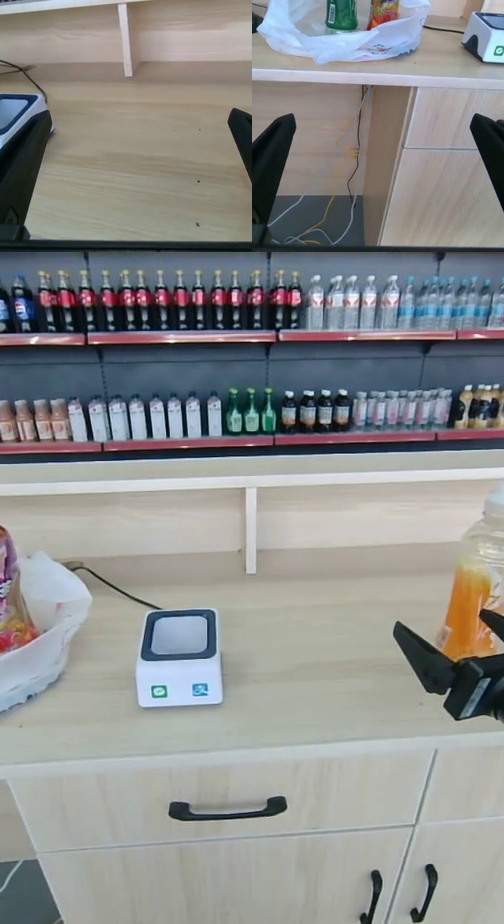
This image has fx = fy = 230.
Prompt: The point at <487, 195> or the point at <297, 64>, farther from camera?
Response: The point at <487, 195>.

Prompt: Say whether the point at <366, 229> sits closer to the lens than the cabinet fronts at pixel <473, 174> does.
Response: Nope.

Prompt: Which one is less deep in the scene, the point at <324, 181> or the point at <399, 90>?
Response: The point at <399, 90>.

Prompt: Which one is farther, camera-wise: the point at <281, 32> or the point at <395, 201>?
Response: The point at <395, 201>.

